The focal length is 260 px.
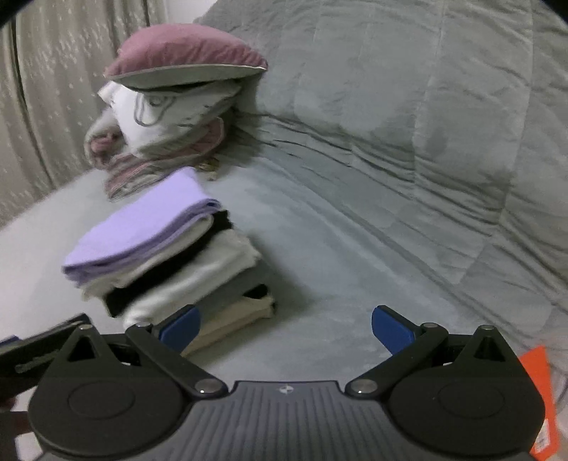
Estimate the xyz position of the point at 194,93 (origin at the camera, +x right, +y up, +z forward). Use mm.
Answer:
(-263, 444, 648)

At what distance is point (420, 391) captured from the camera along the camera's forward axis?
5.0 cm

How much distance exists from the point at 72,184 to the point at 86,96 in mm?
1226

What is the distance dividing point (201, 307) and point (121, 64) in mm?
570

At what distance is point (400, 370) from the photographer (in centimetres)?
6.1

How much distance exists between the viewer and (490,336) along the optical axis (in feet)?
0.22

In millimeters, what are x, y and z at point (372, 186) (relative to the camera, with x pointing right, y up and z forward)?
(147, 101, 423)

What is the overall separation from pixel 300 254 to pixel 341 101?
0.894 ft

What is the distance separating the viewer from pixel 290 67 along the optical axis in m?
0.50

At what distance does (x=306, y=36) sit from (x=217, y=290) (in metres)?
0.54

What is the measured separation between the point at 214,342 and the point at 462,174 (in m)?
0.39

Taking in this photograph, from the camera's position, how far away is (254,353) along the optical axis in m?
0.32

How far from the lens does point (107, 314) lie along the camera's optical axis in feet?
1.29

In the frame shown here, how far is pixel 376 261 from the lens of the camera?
39.0 centimetres

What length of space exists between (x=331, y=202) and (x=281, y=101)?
26.7 centimetres

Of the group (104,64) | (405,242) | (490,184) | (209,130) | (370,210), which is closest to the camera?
(490,184)

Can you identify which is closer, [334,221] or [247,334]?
[247,334]

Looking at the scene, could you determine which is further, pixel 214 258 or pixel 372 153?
pixel 372 153

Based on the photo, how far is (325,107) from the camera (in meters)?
0.43

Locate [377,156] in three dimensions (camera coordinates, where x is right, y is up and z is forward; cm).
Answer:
(14.9, 14.4, 39.2)

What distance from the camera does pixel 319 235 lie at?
17.84 inches

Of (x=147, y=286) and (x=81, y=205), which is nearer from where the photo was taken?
(x=147, y=286)

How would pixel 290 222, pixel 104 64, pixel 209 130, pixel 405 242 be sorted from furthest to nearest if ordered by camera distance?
pixel 104 64 → pixel 209 130 → pixel 290 222 → pixel 405 242
